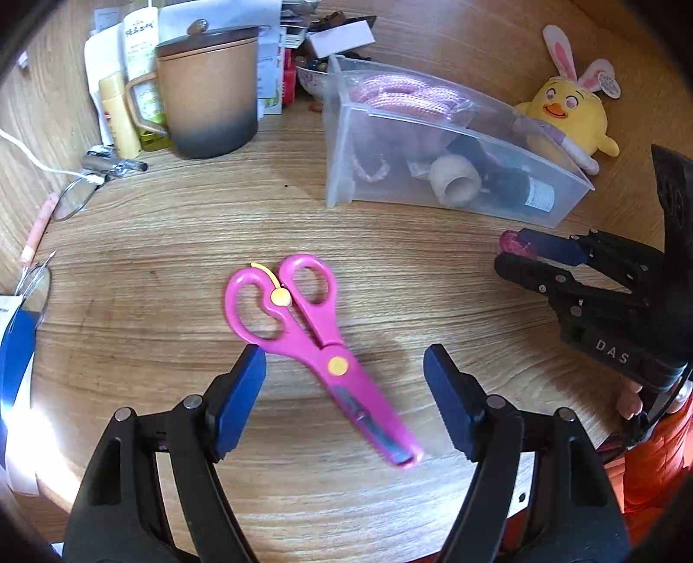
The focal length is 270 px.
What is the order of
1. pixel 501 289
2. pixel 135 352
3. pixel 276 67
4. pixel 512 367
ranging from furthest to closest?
pixel 276 67 > pixel 501 289 > pixel 512 367 > pixel 135 352

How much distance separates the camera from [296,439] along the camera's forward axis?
0.104 meters

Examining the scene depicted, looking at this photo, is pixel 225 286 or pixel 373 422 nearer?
pixel 373 422

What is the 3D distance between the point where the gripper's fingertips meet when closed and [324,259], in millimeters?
56

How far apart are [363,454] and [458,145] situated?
18.1 centimetres

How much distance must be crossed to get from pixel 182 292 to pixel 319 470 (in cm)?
11.9

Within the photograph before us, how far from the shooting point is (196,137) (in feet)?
0.564

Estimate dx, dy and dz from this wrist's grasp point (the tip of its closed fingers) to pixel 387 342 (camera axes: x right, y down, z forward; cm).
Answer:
(2.2, -0.2, 0.6)

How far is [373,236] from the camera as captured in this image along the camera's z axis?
174 millimetres

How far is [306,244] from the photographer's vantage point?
0.162m

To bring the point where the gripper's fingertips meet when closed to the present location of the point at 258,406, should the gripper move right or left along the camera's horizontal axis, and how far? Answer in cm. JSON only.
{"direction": "left", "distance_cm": 4.1}

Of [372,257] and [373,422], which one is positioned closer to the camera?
[373,422]

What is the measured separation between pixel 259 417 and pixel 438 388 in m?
0.079

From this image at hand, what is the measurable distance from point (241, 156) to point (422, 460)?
25.5 cm

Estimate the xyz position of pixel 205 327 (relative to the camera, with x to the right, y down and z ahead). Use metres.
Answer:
(-0.074, 0.024, 0.125)

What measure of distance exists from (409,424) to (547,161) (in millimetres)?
210

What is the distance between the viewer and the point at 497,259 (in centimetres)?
15.4

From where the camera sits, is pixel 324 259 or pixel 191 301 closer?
pixel 191 301

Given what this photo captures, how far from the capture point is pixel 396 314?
0.146 meters

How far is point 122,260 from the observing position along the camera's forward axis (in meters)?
0.134

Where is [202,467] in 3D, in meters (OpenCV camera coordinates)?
(-0.036, 0.047, 0.047)

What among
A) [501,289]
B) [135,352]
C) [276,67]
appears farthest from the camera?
[276,67]

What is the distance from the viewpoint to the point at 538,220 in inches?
8.42

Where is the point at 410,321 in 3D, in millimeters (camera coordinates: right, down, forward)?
(36, 22, 145)

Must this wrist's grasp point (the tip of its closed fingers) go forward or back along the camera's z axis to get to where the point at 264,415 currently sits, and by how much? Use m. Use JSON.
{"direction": "back", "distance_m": 0.023}

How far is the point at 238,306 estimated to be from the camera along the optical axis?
13.4 cm
